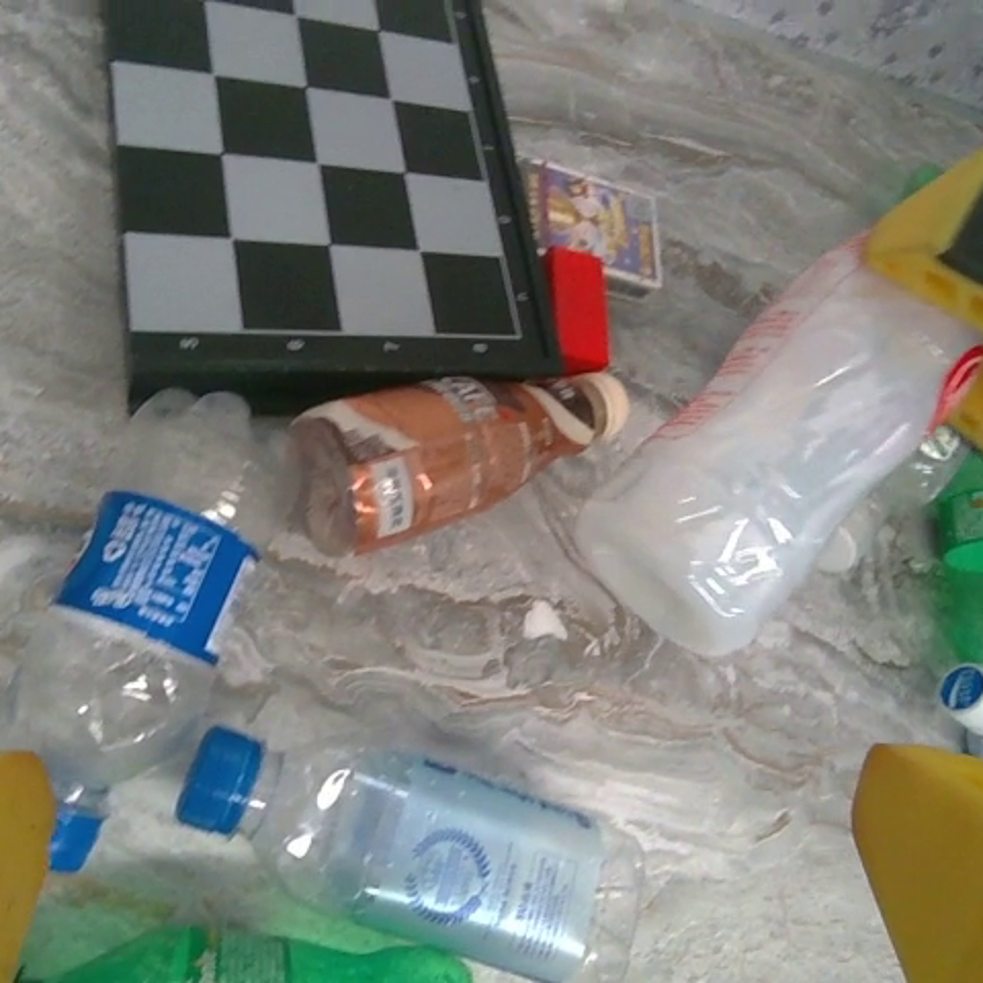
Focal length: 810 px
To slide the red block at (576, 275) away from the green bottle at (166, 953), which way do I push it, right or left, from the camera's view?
right
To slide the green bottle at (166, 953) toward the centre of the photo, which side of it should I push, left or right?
left
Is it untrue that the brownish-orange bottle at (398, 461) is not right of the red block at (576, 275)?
no
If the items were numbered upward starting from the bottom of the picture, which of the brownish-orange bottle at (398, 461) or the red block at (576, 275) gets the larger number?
the red block
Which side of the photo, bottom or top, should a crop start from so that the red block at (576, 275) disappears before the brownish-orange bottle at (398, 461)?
top
